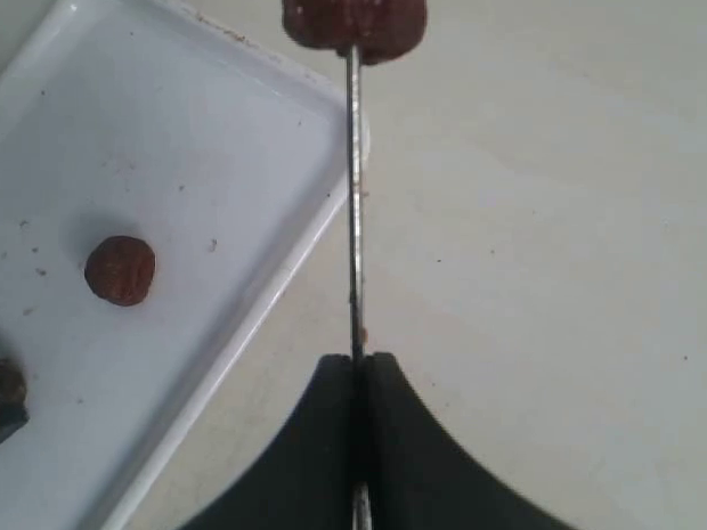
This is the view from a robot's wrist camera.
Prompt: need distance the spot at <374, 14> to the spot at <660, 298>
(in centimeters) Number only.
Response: 16.0

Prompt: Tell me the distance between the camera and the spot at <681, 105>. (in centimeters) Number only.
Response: 21.5

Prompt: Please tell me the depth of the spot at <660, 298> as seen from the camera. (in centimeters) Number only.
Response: 20.3

